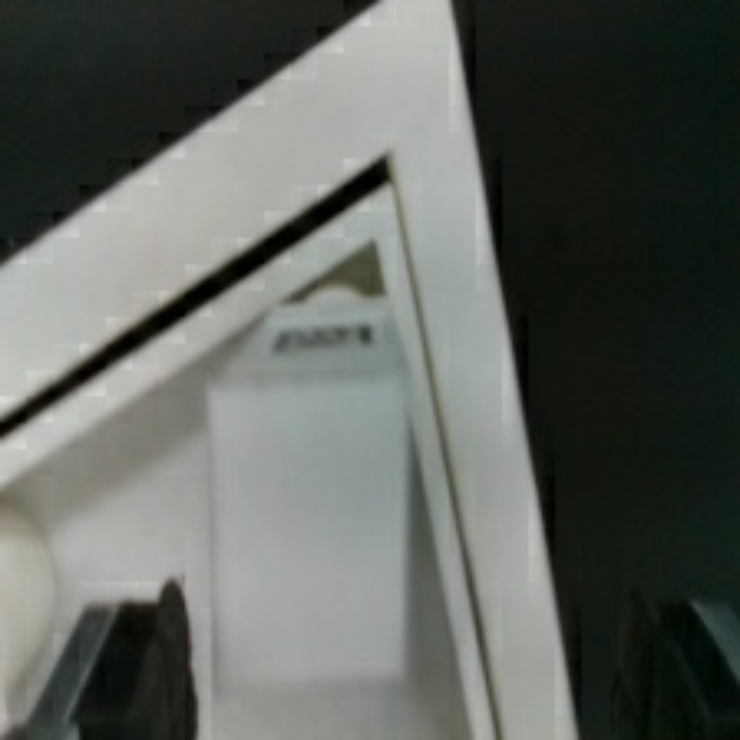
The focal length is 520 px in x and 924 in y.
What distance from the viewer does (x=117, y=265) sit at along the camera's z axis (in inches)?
5.43

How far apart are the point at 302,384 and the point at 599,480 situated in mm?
128

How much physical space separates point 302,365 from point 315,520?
0.02m

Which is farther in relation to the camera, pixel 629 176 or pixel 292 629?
pixel 629 176

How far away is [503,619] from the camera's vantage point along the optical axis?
0.503 ft

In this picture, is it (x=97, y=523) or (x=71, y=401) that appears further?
(x=97, y=523)

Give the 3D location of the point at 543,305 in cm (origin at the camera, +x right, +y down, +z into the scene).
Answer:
(5.5, -1.1, 17.0)

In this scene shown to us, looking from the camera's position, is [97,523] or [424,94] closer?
[424,94]

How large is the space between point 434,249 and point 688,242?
91mm

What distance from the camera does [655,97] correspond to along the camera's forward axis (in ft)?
0.54

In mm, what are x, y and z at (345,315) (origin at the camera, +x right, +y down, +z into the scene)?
(-8, -7, 135)

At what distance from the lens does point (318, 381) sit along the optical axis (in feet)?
0.28

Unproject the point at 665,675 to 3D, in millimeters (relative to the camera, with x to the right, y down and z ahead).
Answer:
(41, 25, 74)

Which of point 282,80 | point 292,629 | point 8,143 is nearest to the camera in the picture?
point 292,629

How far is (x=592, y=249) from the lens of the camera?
169mm

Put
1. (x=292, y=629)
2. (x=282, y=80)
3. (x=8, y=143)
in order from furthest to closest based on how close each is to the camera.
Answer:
(x=8, y=143) → (x=282, y=80) → (x=292, y=629)

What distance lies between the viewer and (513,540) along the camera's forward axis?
0.15 m

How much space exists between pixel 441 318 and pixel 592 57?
71 millimetres

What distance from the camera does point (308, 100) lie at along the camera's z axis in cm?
13.5

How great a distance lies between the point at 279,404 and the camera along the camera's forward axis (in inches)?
3.31

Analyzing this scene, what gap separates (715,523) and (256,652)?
0.17m

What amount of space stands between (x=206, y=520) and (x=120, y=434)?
1.22 inches

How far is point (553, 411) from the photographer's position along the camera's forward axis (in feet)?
0.57
